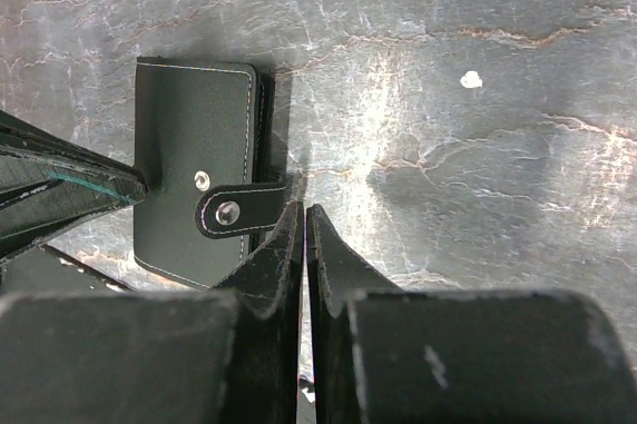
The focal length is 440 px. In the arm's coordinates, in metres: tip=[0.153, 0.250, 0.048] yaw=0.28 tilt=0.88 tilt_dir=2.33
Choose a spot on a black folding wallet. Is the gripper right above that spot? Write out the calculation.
Black folding wallet: at (202, 111)
Going straight down, the gripper lands at: (348, 194)
Offset right in the picture ≈ -0.062 m
Offset up in the picture ≈ 0.034 m
Picture right, in the arm's axes = (cos(yaw), sin(yaw)) = (cos(0.28), sin(0.28)) = (0.961, 0.276)
Picture up, in the arm's axes = (-sin(yaw), cos(yaw)) = (-0.276, 0.961)
Move = offset right × picture right + offset up × picture up = -0.062 × (0.961, 0.276) + 0.034 × (-0.276, 0.961) = (-0.069, 0.016) m
Goal = tip + move = (0.153, 0.250) + (-0.069, 0.016) = (0.084, 0.266) m
Distance to move = √((-0.069)² + 0.016²) = 0.071 m
Lined up (within 0.02 m)? 0.071 ≥ 0.02, so no
